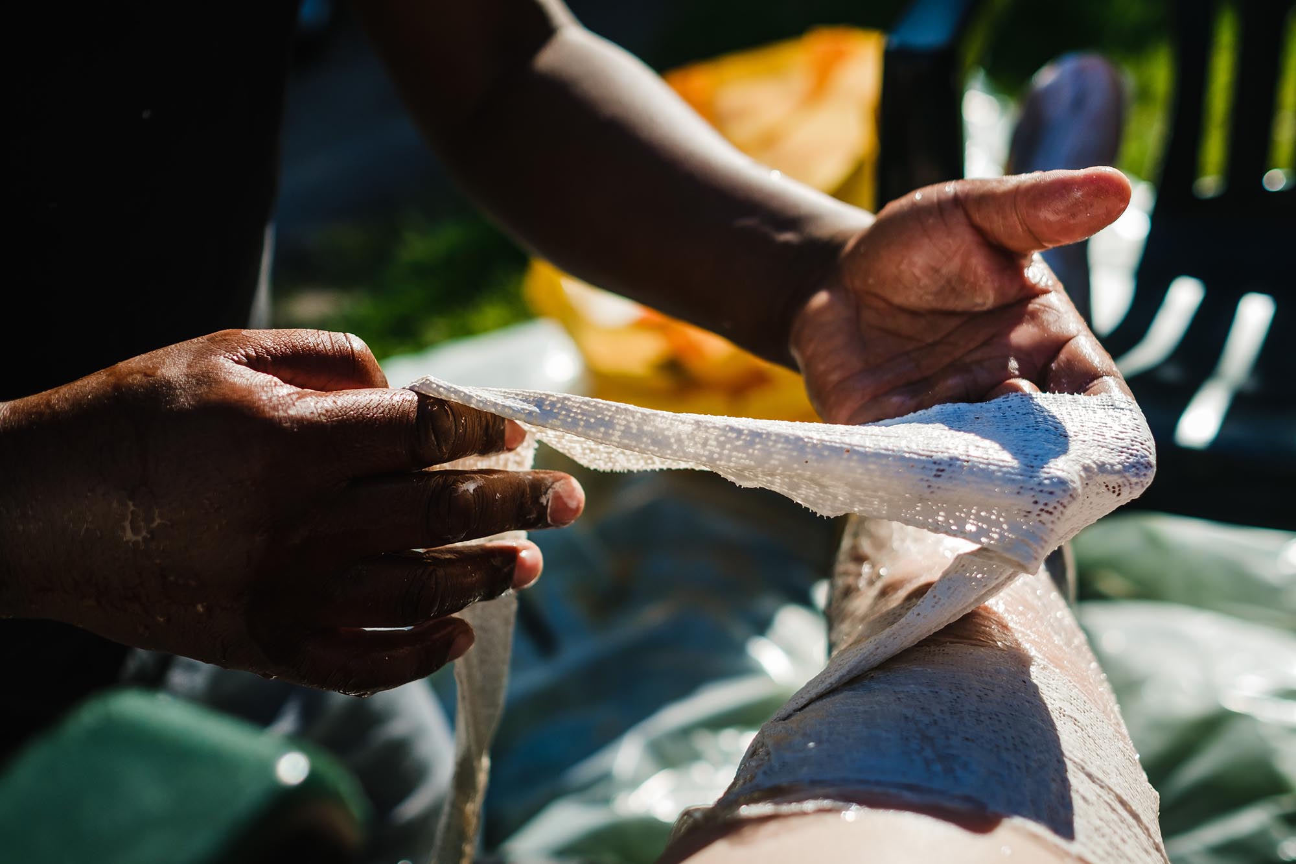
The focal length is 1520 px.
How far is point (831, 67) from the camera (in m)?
1.44
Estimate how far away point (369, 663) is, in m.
0.57
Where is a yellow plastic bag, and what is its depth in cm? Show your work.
Position in the image: (784, 137)
Edge pixels: (632, 401), (846, 32)
Span in the image = √((846 − 632)² + (401 − 32)²) = 427 px
Physical span ≈ 36.7 cm
Distance = focal length × physical span ÷ span in the image = 1520 × 36.7 ÷ 427 = 130.6 cm
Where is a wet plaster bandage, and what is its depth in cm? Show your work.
Position in the image: (876, 476)
Edge pixels: (497, 466), (1151, 471)
Span in the image = √((1151 − 497)² + (471 − 466)²) = 654 px
Physical span ≈ 24.4 cm
Distance = focal length × physical span ÷ span in the image = 1520 × 24.4 ÷ 654 = 56.7 cm
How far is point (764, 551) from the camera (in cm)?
112.4
